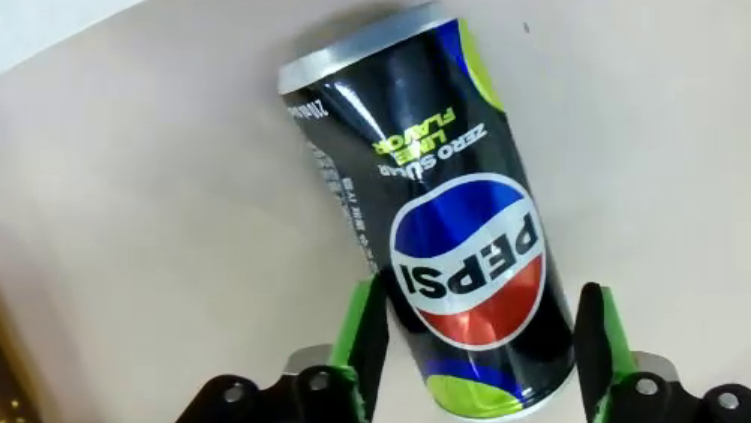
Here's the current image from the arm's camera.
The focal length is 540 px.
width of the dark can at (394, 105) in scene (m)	0.05
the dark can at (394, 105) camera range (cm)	13
